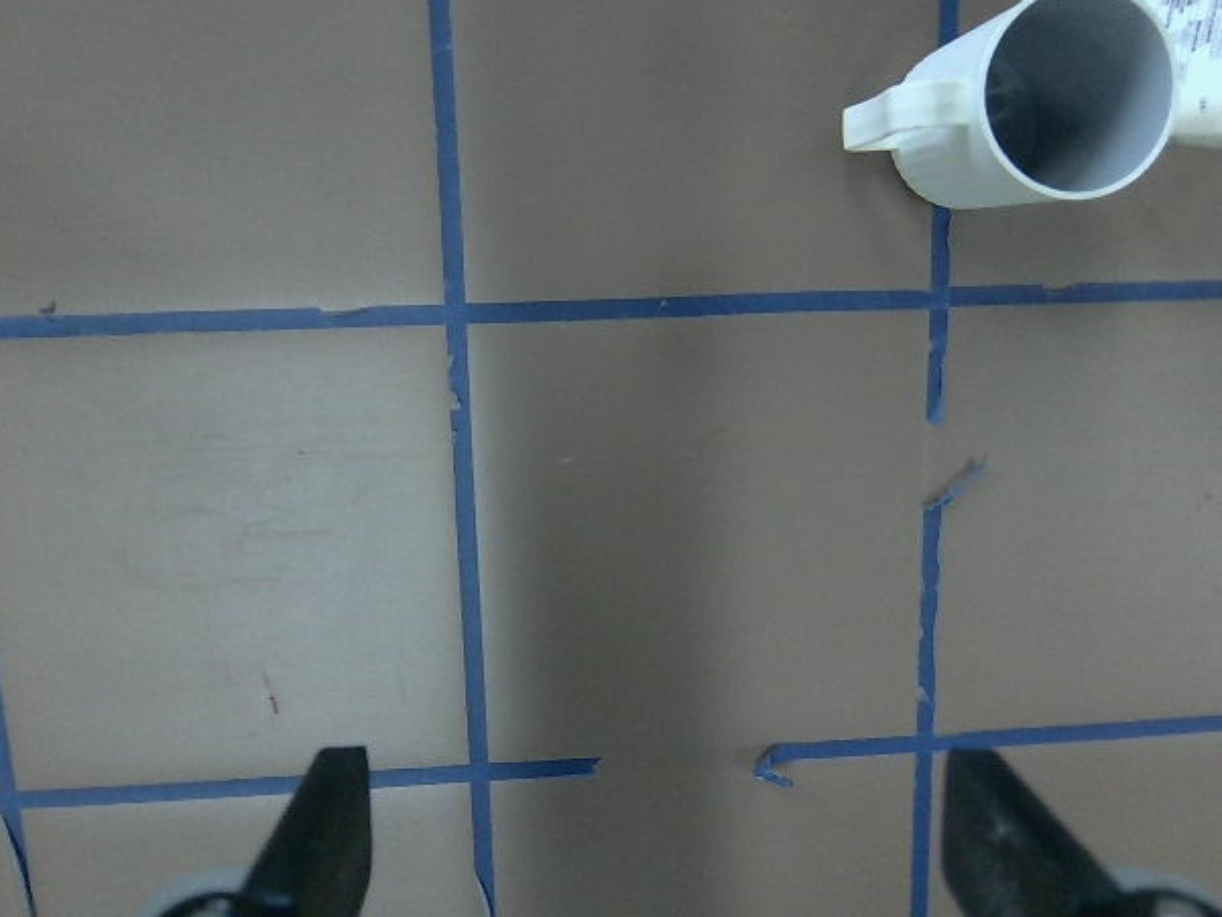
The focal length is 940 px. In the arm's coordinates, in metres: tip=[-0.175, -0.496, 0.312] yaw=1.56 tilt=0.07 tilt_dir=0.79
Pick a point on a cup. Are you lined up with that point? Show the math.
Cup: at (1044, 104)
Spot straight below the gripper: (570, 449)
Offset right in the image ≈ 0.229 m
Offset up in the image ≈ 0.165 m
Image right, in the arm's axes = (cos(yaw), sin(yaw)) = (cos(1.56), sin(1.56)) = (0.011, 1.000)
Image up, in the arm's axes = (-sin(yaw), cos(yaw)) = (-1.000, 0.011)
Move = offset right · image right + offset up · image up = 0.229 · (0.011, 1.000) + 0.165 · (-1.000, 0.011) = (-0.162, 0.231) m
New position = tip + move = (-0.175, -0.496) + (-0.162, 0.231) = (-0.337, -0.265) m
Length of the move = √((-0.162)² + 0.231²) = 0.282 m
Lined up (within 0.02 m)? 0.282 ≥ 0.02, so no
